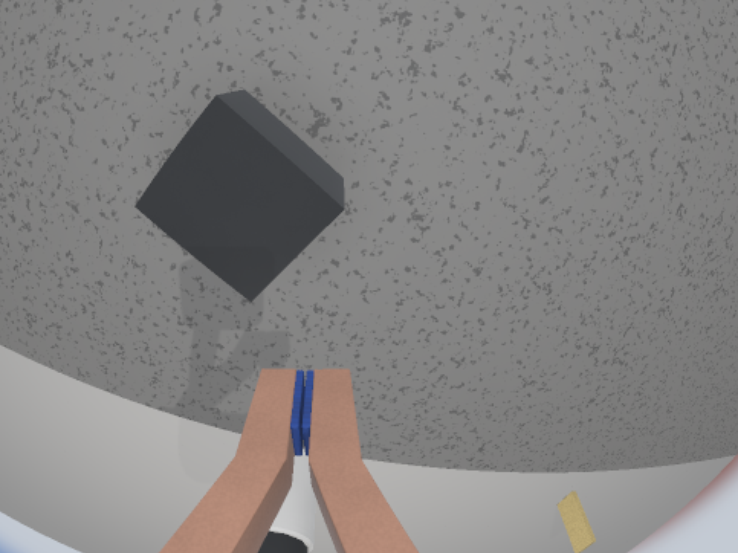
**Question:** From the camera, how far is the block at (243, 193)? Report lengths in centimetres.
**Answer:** The depth is 14.5 centimetres.

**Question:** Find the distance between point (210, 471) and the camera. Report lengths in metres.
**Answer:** Its depth is about 1.790 metres.

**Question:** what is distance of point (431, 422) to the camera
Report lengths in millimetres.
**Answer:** Estimated at 281 millimetres.

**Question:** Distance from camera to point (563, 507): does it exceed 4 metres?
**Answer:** no

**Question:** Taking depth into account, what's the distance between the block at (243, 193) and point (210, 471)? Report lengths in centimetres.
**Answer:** ~208.6 centimetres

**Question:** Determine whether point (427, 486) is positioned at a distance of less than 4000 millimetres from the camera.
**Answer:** yes

